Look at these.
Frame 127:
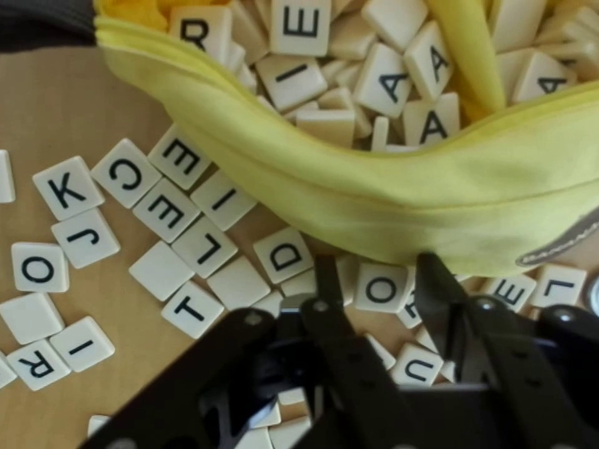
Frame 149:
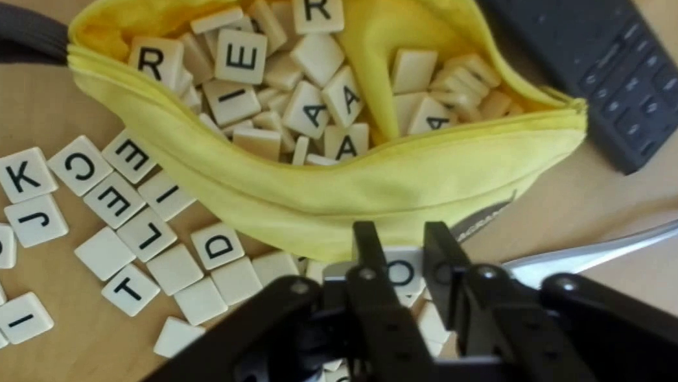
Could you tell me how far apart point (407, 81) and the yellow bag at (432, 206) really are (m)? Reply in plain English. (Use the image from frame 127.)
About 0.05 meters apart.
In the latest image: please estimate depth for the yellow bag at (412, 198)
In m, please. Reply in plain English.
That's 0.18 meters.
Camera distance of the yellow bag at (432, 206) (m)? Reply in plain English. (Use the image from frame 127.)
Estimated at 0.13 meters.
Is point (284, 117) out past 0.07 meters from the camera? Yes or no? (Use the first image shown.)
Yes
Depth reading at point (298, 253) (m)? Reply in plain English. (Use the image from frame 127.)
0.18 meters.
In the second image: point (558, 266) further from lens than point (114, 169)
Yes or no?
Yes
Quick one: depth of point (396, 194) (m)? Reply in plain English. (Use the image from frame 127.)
The camera is 0.13 meters from point (396, 194).
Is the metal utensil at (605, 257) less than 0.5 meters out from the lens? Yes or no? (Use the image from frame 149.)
Yes
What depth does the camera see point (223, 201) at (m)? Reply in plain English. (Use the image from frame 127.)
Its depth is about 0.17 meters.
